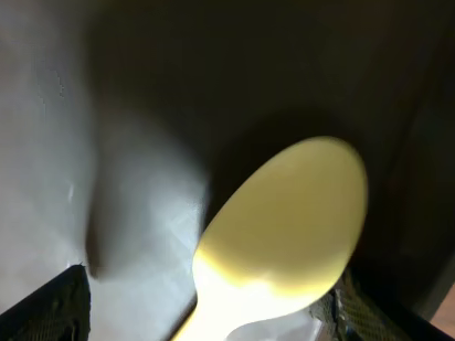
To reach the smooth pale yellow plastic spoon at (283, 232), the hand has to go right.
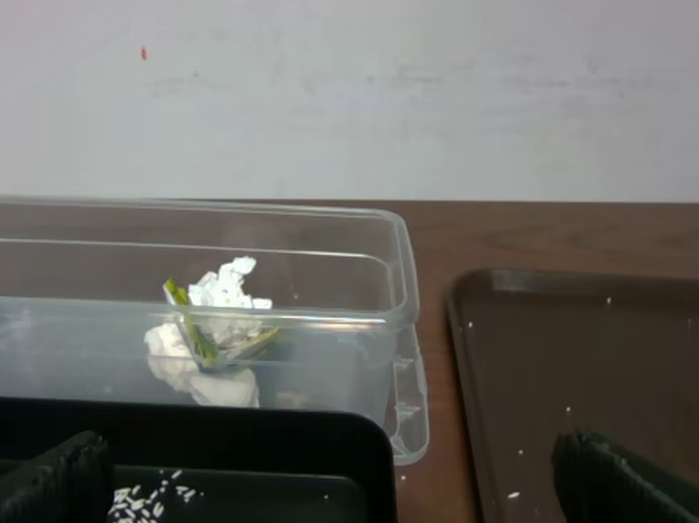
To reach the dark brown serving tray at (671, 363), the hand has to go right.
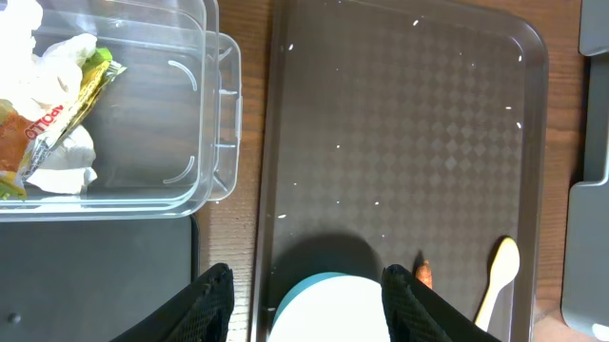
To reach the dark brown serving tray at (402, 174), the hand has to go right.
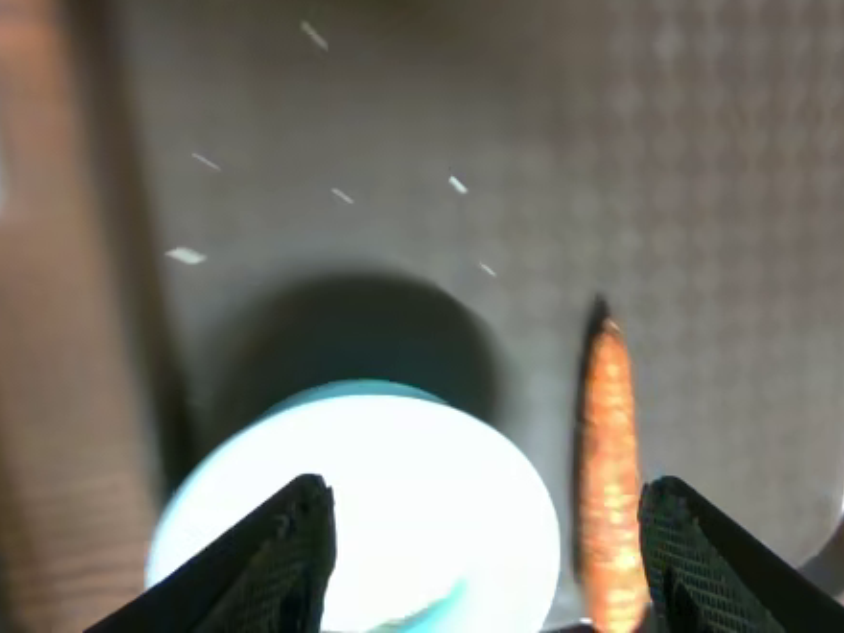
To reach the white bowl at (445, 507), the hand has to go left.
